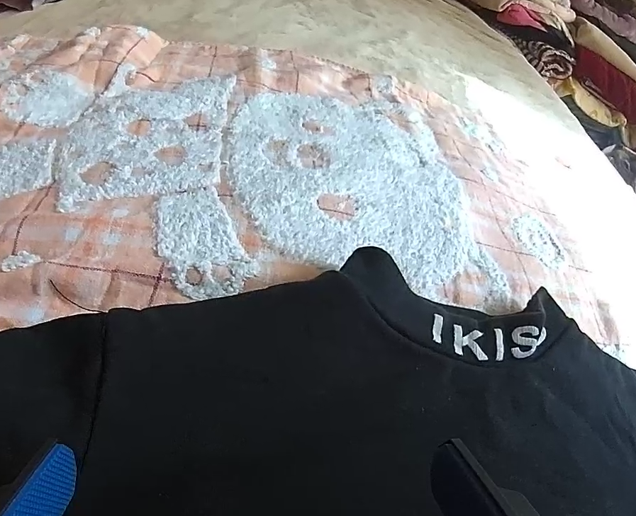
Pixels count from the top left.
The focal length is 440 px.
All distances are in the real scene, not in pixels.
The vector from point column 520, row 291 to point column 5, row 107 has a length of 15.2 in.
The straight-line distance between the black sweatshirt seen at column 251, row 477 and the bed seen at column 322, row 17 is 25.6 in.
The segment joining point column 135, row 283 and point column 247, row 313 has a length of 2.2 in.
